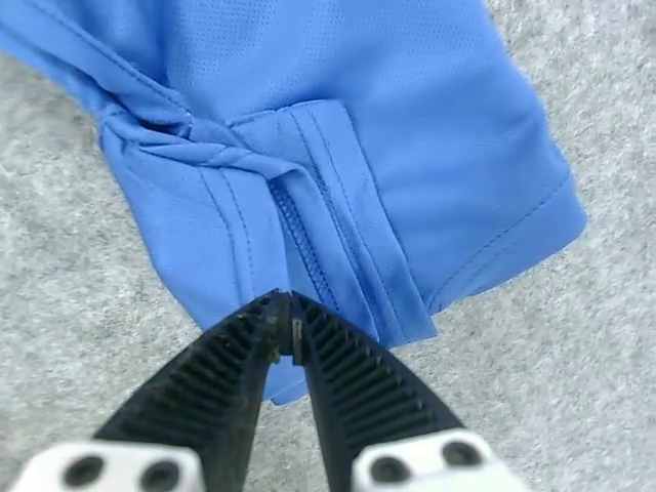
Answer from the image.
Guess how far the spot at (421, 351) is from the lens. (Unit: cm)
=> 21.7 centimeters.
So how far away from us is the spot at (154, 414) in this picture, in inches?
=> 3.4 inches.
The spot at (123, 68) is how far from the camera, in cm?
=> 14.0 centimeters.
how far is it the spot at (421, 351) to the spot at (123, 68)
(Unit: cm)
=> 16.6 centimeters.
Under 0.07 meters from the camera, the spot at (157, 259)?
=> Nope.
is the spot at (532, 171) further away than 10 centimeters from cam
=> Yep.
